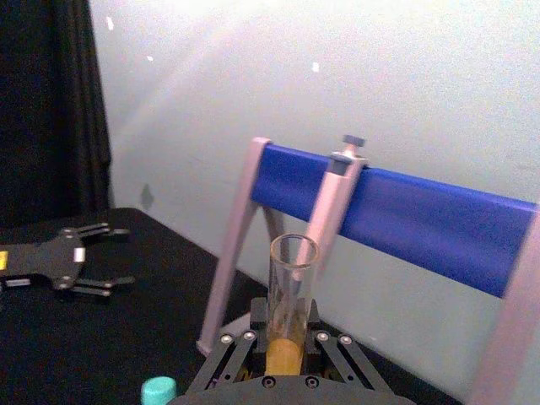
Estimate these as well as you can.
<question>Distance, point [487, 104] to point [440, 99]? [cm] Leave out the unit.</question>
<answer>4.4</answer>
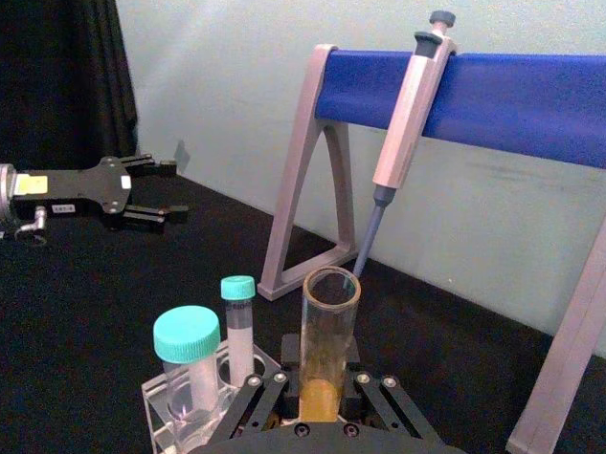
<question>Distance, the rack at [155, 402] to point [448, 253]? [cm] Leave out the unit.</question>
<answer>36.6</answer>
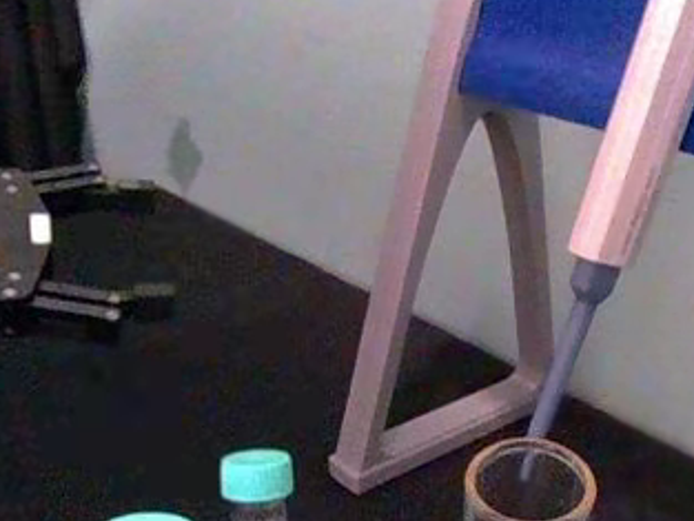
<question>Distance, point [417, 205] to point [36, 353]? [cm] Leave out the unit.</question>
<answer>31.2</answer>
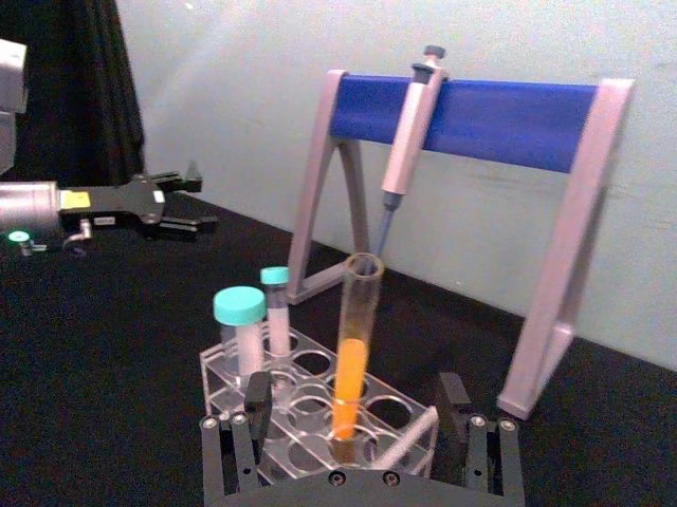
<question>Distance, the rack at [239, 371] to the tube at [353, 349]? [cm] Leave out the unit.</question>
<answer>9.5</answer>
